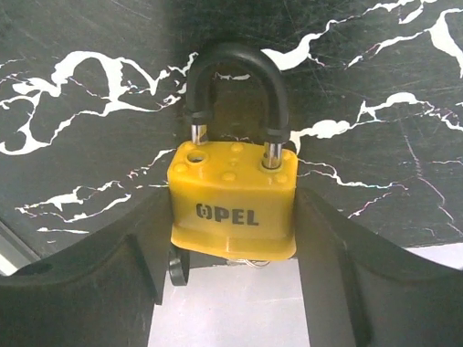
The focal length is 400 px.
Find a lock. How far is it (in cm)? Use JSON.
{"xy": [231, 177], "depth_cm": 13.0}
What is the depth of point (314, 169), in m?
0.158
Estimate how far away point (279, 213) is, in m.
0.127
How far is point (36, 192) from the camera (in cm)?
18.0
